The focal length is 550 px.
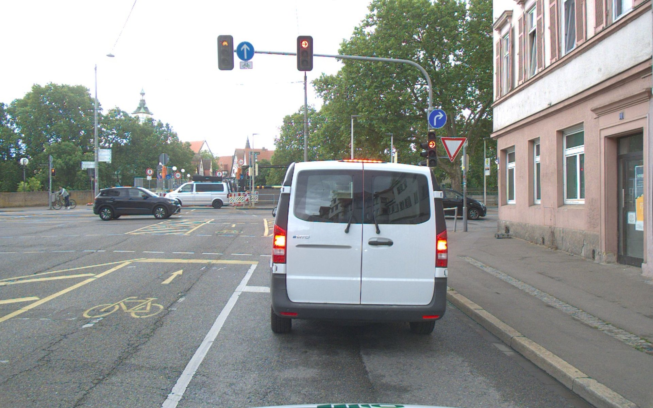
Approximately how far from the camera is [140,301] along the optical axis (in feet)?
25.5

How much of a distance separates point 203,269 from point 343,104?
34.0 metres

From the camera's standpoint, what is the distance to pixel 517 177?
1730 centimetres

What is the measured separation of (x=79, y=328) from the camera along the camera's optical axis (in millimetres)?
6229

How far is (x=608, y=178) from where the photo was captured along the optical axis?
11.4 m

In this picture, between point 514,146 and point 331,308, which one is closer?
point 331,308

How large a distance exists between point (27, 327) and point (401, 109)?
37.3m

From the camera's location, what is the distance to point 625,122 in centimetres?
1064

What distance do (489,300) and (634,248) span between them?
5.54 meters

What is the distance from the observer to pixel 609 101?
1112 cm

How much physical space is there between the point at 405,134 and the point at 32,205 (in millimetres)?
31957

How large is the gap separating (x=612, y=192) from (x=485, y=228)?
10079mm

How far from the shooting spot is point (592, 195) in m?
12.1

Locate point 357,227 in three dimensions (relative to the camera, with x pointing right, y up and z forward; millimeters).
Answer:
(251, -253, 5429)

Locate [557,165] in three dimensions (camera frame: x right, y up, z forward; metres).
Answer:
(5.81, 0.87, 14.16)

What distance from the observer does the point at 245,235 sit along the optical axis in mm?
18152

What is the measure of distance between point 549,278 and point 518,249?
453 centimetres

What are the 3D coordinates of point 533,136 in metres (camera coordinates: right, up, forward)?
(5.79, 1.75, 15.73)

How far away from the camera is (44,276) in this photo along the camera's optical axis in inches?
380

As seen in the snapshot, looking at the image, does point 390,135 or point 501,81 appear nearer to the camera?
point 501,81

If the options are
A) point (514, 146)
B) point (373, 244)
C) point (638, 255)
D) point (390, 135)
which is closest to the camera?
point (373, 244)

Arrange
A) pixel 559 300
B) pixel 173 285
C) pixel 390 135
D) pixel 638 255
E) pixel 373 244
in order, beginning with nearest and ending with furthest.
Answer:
pixel 373 244 → pixel 559 300 → pixel 173 285 → pixel 638 255 → pixel 390 135

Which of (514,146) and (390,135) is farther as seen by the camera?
(390,135)
